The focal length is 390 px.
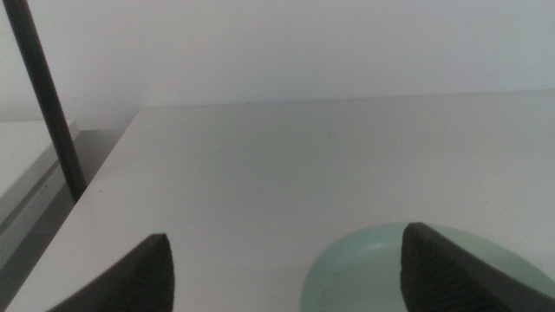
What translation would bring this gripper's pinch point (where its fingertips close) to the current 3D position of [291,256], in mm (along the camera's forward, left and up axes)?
(215, -8, -54)

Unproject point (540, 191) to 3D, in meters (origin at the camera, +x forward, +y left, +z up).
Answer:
(0.399, -0.267, -0.035)

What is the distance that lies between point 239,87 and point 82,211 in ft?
0.99

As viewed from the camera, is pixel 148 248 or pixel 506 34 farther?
pixel 506 34

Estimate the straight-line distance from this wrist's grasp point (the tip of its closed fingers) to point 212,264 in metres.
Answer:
0.23

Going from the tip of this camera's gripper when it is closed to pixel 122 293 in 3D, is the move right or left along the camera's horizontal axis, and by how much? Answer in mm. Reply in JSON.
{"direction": "left", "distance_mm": 38}

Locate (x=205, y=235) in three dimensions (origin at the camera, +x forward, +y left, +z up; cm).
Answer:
(36.4, 6.6, -7.3)

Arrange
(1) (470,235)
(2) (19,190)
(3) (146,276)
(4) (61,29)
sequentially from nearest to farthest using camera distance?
(3) (146,276), (1) (470,235), (2) (19,190), (4) (61,29)

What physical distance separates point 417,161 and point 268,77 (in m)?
0.26

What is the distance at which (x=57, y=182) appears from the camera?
0.53 meters

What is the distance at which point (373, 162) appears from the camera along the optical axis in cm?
46.3

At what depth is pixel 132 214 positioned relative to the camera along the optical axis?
39.6 cm

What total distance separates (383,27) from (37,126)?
0.54 metres

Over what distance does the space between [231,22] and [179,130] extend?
172mm

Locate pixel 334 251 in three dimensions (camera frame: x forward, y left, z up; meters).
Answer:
(0.325, -0.047, -0.079)

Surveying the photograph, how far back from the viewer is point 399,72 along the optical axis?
608 millimetres

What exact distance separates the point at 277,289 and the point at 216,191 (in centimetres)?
15.3

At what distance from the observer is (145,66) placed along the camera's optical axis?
59.6cm

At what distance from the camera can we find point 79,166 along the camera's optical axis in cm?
42.7

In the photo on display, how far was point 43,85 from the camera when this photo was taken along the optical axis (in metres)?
0.37

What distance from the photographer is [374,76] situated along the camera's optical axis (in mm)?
610

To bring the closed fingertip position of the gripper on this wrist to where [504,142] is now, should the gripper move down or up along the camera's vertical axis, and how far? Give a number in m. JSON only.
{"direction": "up", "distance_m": 0.048}

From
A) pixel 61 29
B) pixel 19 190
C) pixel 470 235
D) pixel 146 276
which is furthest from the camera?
pixel 61 29

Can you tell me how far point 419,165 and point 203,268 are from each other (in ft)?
0.89

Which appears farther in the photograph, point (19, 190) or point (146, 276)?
point (19, 190)

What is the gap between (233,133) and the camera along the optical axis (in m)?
0.55
